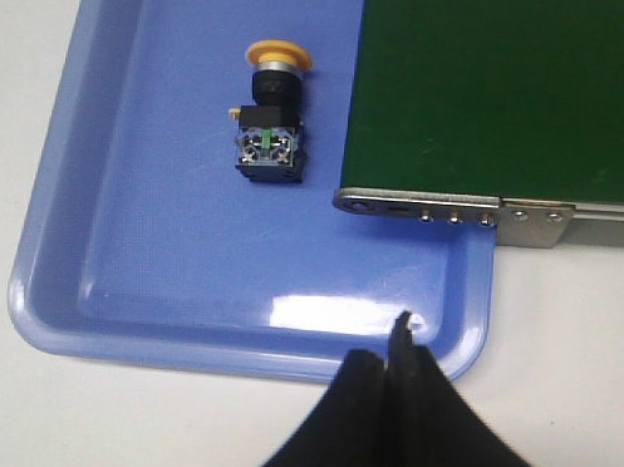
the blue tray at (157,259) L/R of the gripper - Left
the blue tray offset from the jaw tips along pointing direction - 24.2 cm
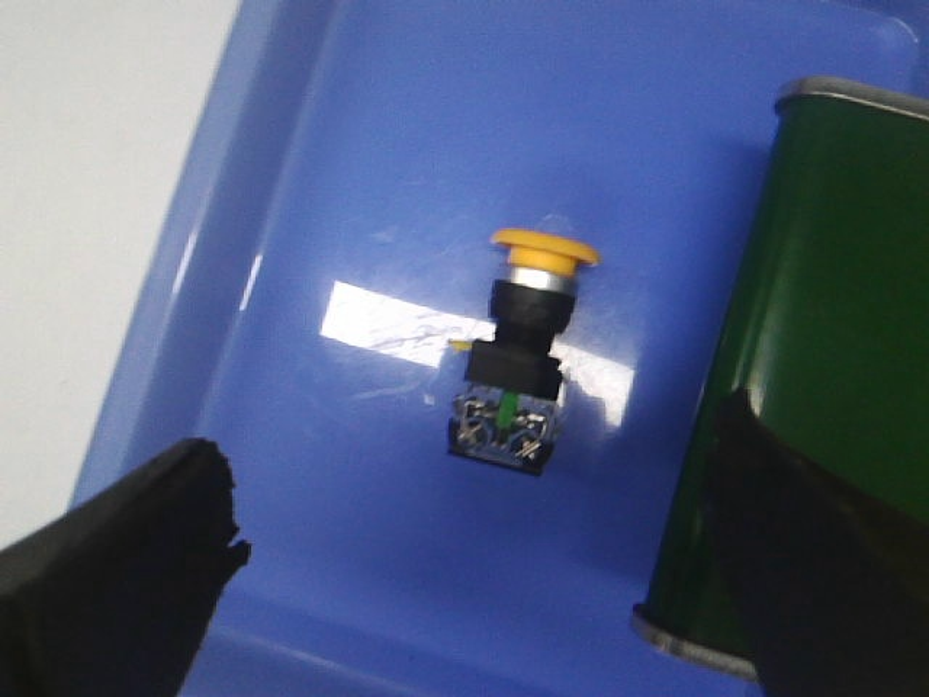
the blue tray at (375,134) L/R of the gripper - Left
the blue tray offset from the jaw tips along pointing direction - 18.3 cm
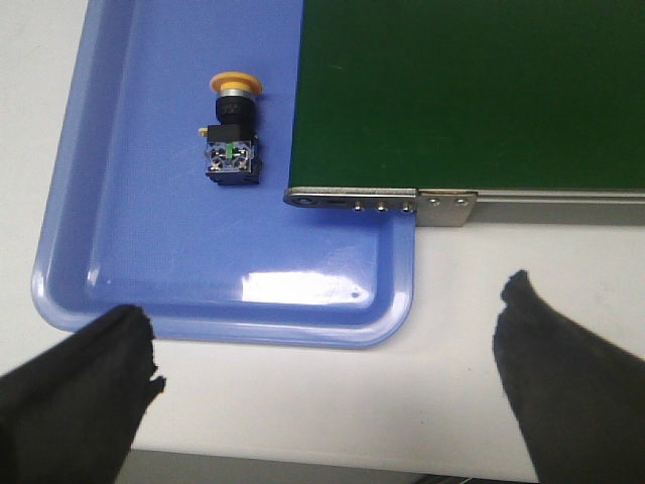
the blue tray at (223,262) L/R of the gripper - Left
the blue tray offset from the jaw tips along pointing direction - 22.7 cm
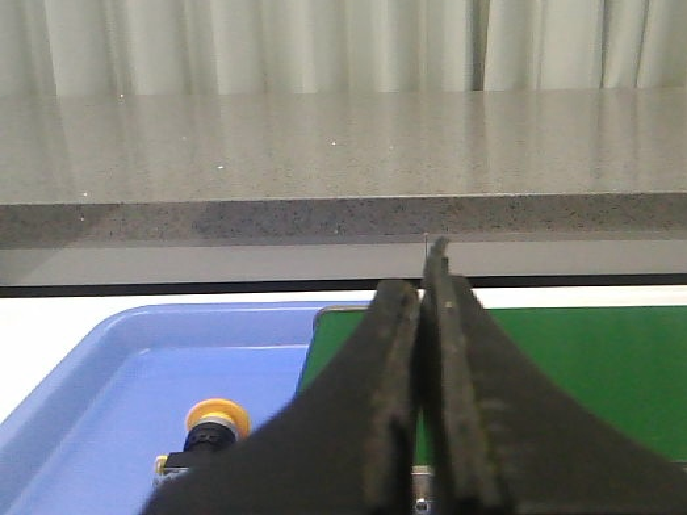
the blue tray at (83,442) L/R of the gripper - Left
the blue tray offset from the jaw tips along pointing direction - 23.5 cm
